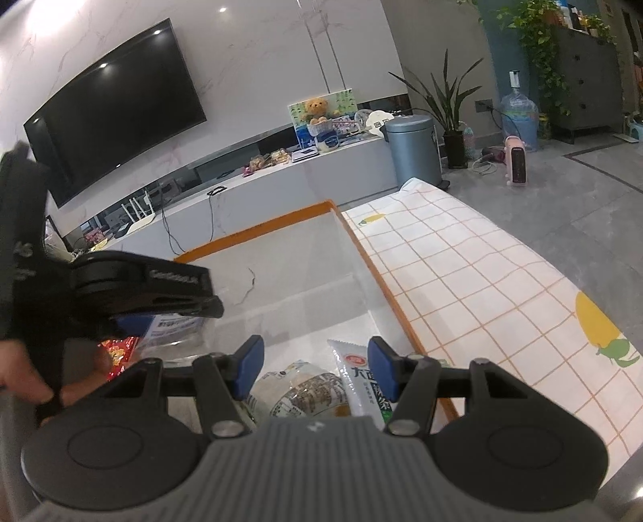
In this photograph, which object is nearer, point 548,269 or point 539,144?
point 548,269

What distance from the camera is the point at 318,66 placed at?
1.406m

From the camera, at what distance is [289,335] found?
0.346m

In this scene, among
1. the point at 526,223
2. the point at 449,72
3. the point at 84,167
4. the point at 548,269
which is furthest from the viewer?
the point at 449,72

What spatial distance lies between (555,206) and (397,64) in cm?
120.0

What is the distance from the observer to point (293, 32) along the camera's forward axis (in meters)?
1.274

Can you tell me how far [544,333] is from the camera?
0.230 meters

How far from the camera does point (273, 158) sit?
5.255 feet

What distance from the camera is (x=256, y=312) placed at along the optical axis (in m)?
0.396

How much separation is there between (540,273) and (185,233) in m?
1.602

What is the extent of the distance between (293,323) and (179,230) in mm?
1393

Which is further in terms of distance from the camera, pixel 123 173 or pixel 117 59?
pixel 123 173

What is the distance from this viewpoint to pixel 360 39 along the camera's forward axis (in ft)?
4.390

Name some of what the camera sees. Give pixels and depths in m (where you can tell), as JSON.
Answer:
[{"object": "glossy green-and-white sachet", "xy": [358, 377], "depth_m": 0.234}, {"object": "clear wrapped snack", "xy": [306, 394]}]

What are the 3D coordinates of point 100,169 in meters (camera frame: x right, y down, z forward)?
(-1.291, -0.604, 1.372)

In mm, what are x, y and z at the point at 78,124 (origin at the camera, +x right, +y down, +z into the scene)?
(-1413, -865, 1186)

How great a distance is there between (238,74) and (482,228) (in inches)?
61.24

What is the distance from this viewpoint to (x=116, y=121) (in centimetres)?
125.3
